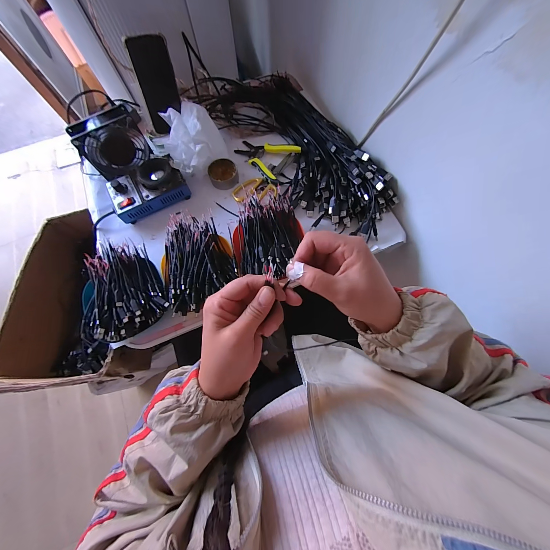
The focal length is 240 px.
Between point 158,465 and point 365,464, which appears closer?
point 365,464

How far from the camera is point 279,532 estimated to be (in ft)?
0.601

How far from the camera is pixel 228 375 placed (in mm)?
228

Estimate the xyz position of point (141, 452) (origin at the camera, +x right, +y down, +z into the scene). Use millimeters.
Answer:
(-138, 183, 244)

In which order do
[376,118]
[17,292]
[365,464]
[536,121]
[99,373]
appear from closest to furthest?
[365,464]
[536,121]
[376,118]
[99,373]
[17,292]

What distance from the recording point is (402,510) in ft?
0.483

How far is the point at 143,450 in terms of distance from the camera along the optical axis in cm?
24.6

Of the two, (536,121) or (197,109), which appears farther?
(197,109)

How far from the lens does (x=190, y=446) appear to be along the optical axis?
21.7cm

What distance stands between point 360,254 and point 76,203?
59.01 inches

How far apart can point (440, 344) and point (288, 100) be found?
2.016 feet

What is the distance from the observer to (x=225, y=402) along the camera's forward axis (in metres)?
0.234

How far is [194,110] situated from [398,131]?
420mm

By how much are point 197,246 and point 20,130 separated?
1735mm

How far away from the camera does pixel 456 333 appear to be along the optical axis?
225 mm

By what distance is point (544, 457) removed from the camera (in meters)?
0.167

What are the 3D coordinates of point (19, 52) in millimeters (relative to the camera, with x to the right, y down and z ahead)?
(-914, -798, 848)

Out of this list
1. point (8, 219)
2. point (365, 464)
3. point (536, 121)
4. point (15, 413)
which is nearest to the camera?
point (365, 464)

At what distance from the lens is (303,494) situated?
8.05 inches

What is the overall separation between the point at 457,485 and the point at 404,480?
34 millimetres

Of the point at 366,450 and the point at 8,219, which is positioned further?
the point at 8,219

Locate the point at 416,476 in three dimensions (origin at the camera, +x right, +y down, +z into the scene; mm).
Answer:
(108, 155, 182)
